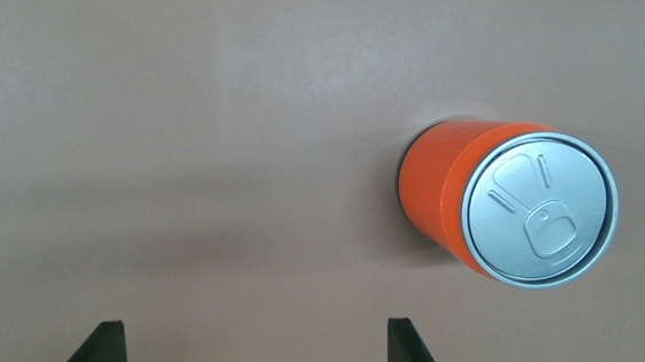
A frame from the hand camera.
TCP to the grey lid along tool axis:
29.6 cm.
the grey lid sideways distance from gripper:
Right 27.9 cm.
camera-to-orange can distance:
46.1 cm.
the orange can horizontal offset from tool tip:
Right 25.4 cm.
